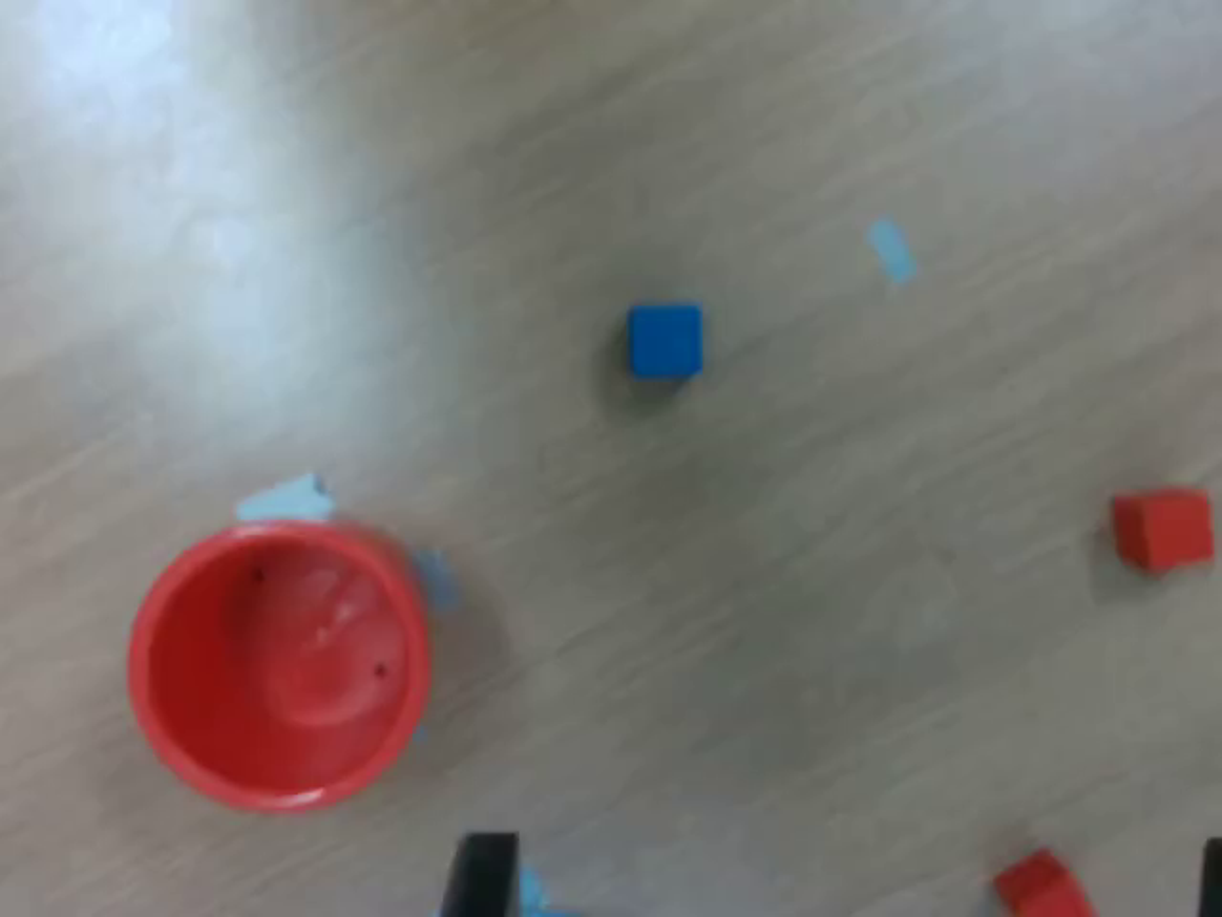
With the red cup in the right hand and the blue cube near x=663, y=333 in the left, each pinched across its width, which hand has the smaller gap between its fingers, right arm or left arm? left arm
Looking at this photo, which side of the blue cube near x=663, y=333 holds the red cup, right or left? left
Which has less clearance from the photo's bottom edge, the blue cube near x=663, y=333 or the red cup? the red cup
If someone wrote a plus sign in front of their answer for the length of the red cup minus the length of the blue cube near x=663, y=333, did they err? no
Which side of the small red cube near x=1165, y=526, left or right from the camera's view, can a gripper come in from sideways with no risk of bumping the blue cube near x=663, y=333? right
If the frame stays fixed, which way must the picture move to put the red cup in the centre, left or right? right
